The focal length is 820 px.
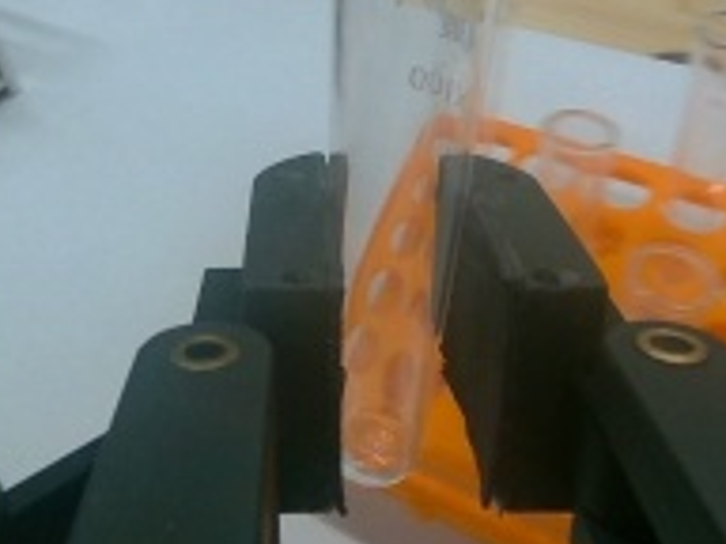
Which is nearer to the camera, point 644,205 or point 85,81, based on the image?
point 644,205

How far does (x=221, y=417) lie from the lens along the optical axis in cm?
6.5

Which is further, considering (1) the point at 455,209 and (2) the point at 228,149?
(2) the point at 228,149

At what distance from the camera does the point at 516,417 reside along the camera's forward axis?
0.08 meters

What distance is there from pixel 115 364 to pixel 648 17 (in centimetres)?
32.3

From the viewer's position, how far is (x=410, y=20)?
7.2 cm

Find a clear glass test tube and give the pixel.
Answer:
[417, 66]

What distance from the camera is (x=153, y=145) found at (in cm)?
36.0

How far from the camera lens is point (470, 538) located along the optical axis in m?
0.23

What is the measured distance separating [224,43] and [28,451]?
0.766ft

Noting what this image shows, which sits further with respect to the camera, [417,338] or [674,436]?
[417,338]

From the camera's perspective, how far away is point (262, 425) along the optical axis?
65mm

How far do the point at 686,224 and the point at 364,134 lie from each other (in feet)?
0.62

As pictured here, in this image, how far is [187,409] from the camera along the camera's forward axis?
6.6 cm

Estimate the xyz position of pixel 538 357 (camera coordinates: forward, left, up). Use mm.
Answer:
(81, -17, -8)

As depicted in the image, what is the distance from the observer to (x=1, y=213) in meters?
0.34

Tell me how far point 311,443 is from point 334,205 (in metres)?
0.03

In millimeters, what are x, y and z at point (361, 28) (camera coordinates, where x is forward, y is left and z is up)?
(73, 0, 22)
